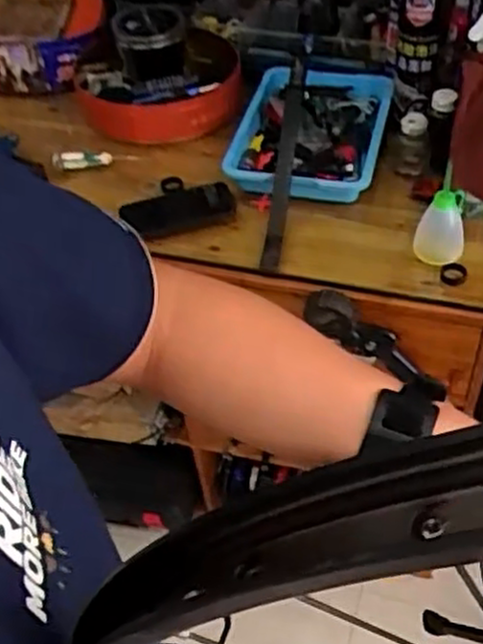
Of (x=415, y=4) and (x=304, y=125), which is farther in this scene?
(x=304, y=125)

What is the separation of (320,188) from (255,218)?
112mm

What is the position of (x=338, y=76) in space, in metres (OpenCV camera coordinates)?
(0.176, -0.430, 1.347)

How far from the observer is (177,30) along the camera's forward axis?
1.40m

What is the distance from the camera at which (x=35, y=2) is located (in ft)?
4.71

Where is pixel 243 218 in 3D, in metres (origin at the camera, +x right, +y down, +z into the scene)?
(0.006, -0.156, 1.154)

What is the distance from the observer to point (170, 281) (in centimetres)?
44.4

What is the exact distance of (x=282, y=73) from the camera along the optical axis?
1.29 m

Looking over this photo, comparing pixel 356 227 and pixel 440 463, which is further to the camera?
pixel 356 227

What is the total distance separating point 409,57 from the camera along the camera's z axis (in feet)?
3.99

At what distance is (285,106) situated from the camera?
1223 mm

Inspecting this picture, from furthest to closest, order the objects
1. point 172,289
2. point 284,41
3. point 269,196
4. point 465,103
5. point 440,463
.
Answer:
point 284,41
point 269,196
point 465,103
point 172,289
point 440,463

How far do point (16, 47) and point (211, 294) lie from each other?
1.08m

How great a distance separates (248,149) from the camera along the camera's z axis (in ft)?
3.90

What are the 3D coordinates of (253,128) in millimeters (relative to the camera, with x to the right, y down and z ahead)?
(23, -305, 1225)

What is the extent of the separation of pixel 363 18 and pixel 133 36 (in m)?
0.43

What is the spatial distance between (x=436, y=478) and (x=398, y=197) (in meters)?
1.07

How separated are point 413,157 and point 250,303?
821 mm

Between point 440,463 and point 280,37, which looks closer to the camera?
point 440,463

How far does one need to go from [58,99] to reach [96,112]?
0.238 ft

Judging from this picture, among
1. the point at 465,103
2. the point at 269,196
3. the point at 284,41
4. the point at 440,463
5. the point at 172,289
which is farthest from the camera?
the point at 284,41

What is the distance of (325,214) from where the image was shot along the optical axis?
114.4 cm

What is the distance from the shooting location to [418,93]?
3.959ft
